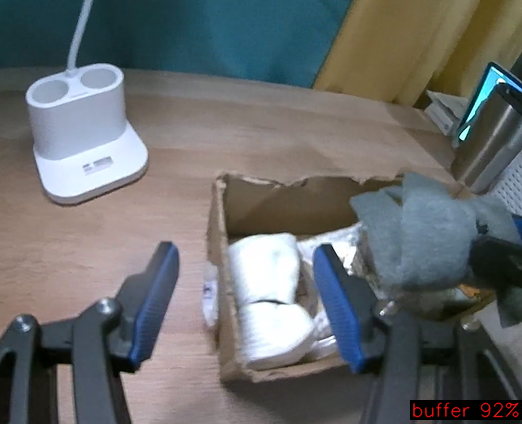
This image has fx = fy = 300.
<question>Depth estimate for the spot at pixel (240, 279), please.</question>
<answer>Around 177 mm.</answer>
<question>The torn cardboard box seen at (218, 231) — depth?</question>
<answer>167 mm or so.</answer>
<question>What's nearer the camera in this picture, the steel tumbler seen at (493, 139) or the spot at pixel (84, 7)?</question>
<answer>The spot at pixel (84, 7) is closer to the camera.</answer>
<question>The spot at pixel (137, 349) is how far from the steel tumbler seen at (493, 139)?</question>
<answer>About 444 mm apart.</answer>
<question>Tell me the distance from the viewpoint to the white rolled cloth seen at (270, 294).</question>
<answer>Roughly 172 mm from the viewpoint.</answer>
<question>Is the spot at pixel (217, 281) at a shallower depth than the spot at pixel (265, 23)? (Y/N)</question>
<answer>Y</answer>
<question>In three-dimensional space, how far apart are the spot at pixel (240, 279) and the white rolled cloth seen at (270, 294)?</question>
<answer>My estimate is 20 mm.</answer>
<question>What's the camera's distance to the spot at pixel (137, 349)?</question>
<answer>69 mm from the camera.</answer>
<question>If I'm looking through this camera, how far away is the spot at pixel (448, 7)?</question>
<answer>The camera is 316 mm from the spot at pixel (448, 7).</answer>
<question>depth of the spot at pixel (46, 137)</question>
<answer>193 mm.</answer>
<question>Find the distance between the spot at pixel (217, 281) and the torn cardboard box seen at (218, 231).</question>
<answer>Just about 30 mm.</answer>
